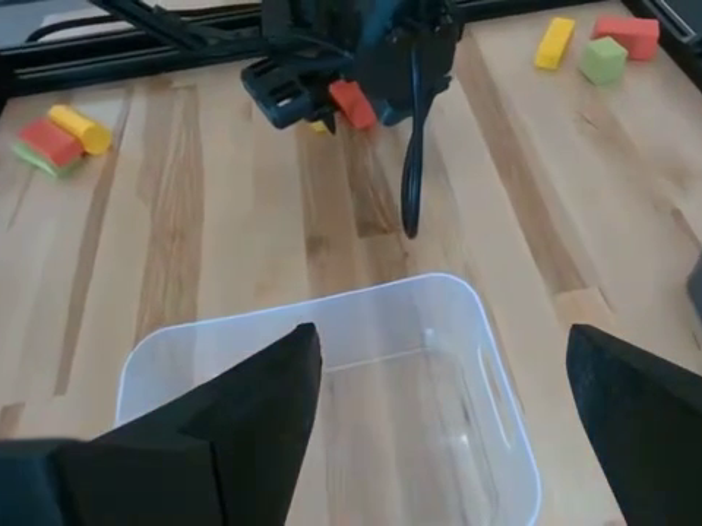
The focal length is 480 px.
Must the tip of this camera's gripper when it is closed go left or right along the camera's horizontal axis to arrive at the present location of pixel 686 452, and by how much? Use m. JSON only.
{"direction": "right", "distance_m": 0.025}

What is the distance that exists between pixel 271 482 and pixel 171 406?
0.071ft

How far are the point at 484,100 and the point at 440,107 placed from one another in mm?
46

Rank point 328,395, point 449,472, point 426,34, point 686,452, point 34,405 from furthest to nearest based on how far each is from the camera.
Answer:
1. point 34,405
2. point 328,395
3. point 449,472
4. point 426,34
5. point 686,452

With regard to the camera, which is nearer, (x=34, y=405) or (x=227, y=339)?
(x=227, y=339)

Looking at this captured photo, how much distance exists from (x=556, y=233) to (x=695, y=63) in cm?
26.4

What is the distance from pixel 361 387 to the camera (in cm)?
32.1

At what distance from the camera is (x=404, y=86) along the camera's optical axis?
29.6 cm

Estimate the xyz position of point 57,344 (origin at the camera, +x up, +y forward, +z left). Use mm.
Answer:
(-61, 379, 218)

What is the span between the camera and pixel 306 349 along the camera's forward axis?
9.3 cm

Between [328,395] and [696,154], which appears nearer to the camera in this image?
[328,395]

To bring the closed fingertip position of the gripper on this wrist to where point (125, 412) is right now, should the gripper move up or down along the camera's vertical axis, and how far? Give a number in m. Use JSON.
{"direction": "down", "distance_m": 0.057}

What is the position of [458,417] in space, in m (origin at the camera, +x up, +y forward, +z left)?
(-0.100, 0.298, -0.070)

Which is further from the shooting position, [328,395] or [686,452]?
[328,395]

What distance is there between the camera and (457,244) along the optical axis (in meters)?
0.376

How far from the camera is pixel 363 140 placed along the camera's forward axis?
1.515ft

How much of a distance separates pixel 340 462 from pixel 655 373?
25.3 cm

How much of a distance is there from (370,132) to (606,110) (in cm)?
23.2

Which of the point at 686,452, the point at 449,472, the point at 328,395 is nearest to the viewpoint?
the point at 686,452

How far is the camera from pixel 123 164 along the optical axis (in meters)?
0.490

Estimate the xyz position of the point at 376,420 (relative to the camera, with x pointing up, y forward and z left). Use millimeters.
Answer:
(-102, 307, -18)

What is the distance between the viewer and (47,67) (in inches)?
22.69

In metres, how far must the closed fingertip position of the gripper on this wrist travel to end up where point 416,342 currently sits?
0.229

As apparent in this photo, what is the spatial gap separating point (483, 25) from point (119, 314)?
0.494m

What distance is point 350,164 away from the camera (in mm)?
446

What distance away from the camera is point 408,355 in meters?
0.329

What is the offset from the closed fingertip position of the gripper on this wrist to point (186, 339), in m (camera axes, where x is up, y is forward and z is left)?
(-0.024, 0.173, 0.115)
